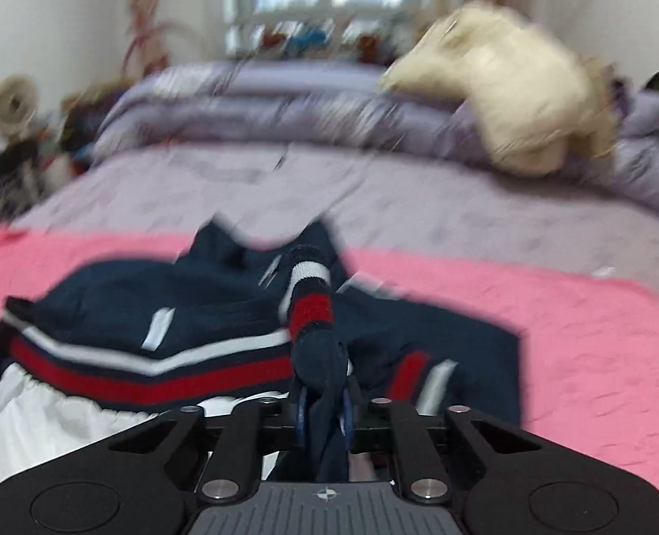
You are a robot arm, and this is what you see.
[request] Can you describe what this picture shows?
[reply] A black gripper is at work over a bed, where a navy garment with red and white stripes lies on a pink cover, with lilac bedding and a cream-coloured soft item behind it.
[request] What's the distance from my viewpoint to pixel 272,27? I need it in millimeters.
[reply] about 2460 mm
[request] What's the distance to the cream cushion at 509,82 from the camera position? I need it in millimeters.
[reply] about 586 mm
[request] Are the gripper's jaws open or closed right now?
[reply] Closed on the fabric
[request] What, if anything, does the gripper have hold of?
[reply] It is holding part of a navy garment with red and white stripes.
